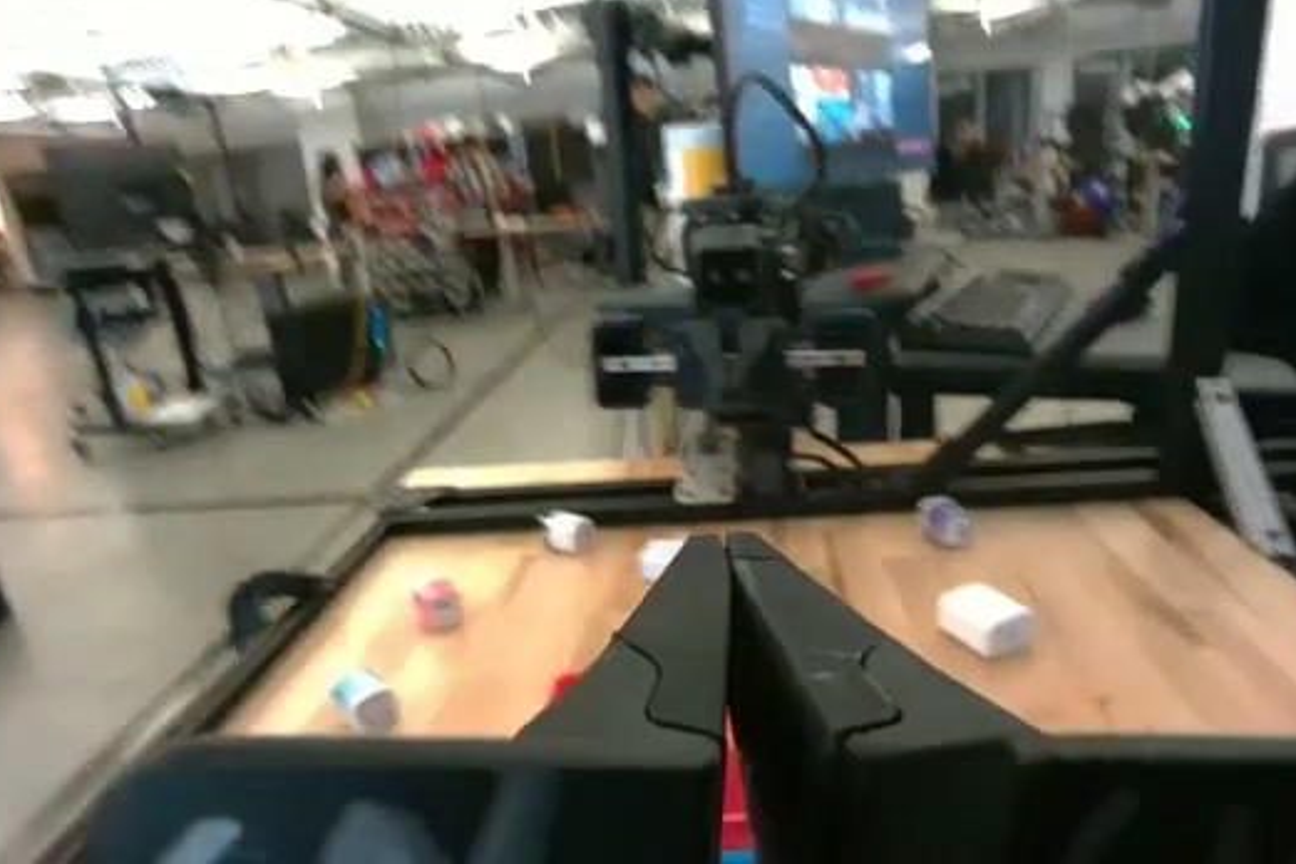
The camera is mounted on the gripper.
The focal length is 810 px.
Q1. In the real world, how wide is the small white block at (981,616)? Give it in cm. Roughly is fine. Number only.
A1. 4

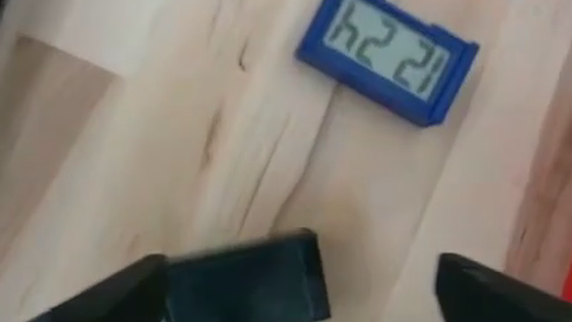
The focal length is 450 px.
Q2. In the real world, how wide is the blue clock? Give it in cm. Roughly is fine. Number only.
A2. 3

